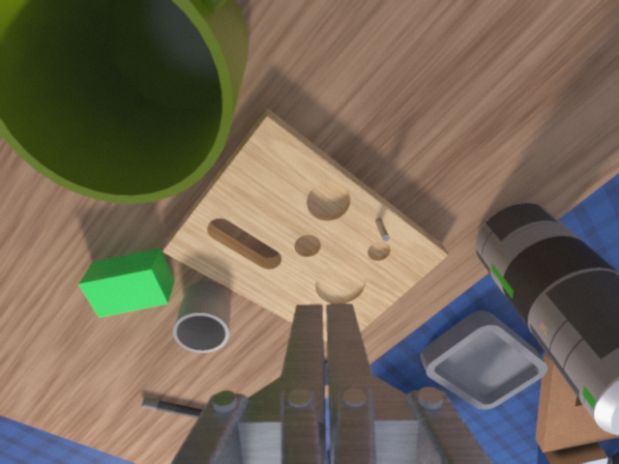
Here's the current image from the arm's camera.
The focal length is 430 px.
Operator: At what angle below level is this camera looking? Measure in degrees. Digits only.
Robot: 58
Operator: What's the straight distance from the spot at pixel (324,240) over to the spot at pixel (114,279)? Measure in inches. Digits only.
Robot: 5.1
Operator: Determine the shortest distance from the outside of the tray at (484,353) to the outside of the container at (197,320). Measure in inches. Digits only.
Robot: 6.3
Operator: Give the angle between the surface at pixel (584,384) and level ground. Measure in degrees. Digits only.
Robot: 90
